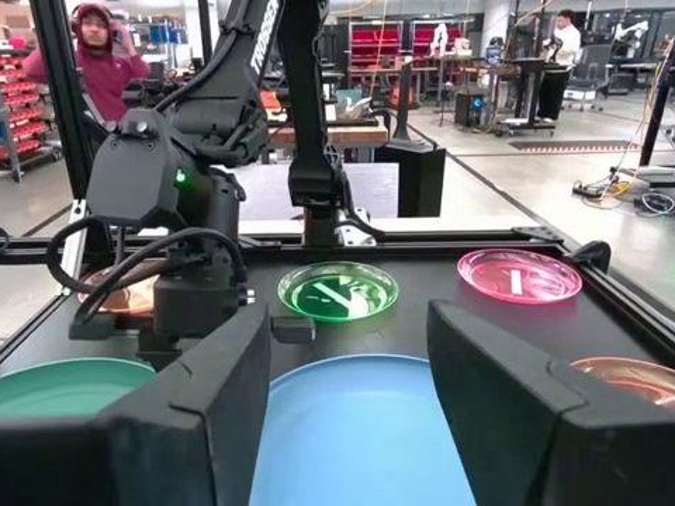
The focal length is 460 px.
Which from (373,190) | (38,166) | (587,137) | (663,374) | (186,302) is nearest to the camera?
(186,302)

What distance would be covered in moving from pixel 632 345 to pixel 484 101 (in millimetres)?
5178

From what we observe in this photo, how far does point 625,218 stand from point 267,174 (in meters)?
2.50

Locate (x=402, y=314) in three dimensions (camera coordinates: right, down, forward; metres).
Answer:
(0.078, 0.074, 0.565)

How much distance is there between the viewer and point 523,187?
3559mm

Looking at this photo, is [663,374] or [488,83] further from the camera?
[488,83]

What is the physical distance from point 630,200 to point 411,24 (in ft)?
9.24

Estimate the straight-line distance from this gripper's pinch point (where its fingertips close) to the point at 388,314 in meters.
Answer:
0.46

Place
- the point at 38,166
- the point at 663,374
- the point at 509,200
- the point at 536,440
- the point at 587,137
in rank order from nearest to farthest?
the point at 536,440 < the point at 663,374 < the point at 509,200 < the point at 38,166 < the point at 587,137

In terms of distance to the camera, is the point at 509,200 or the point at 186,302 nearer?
the point at 186,302

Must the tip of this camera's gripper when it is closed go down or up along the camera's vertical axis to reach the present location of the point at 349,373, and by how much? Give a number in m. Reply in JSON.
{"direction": "down", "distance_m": 0.099}

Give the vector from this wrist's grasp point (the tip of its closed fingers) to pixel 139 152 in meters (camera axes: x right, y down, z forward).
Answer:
(-0.128, -0.081, 0.170)

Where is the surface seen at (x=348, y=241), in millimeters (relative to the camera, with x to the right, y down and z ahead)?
(15, -19, 723)

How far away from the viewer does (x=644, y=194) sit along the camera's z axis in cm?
323.4

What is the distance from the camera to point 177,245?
32.8cm

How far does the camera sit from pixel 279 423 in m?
0.39

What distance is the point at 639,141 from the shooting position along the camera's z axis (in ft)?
12.22

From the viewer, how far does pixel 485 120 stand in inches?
206.35

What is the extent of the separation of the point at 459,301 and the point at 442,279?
0.06m

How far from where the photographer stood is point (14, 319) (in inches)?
75.96

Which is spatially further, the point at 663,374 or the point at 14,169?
the point at 14,169

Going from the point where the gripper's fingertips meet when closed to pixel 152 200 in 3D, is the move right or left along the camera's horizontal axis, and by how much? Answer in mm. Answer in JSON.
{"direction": "left", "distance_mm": 116}

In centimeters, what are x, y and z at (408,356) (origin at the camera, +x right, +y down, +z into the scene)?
(7.3, 10.9, 48.8)

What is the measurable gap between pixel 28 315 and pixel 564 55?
17.479ft

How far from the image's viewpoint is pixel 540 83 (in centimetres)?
499.1

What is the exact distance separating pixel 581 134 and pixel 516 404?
5.84 metres

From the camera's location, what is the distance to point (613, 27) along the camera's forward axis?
493.2cm
